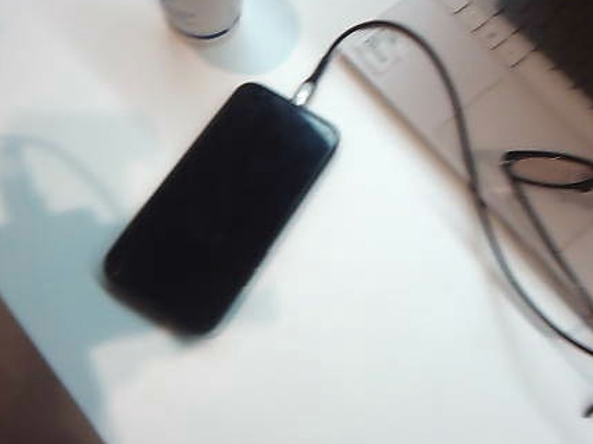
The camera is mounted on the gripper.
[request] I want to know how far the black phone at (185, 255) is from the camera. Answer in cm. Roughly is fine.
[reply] 39
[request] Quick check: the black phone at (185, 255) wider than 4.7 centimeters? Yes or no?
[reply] Yes
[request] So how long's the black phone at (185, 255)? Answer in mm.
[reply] 166
